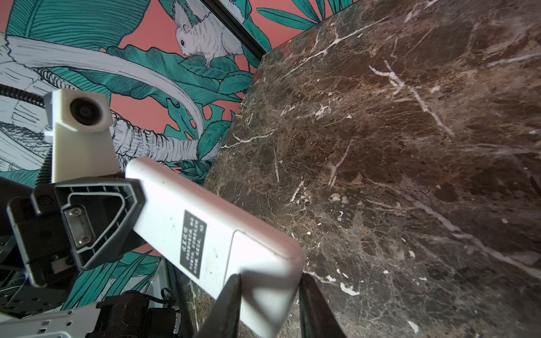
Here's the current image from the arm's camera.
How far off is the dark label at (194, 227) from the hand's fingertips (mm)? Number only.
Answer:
47
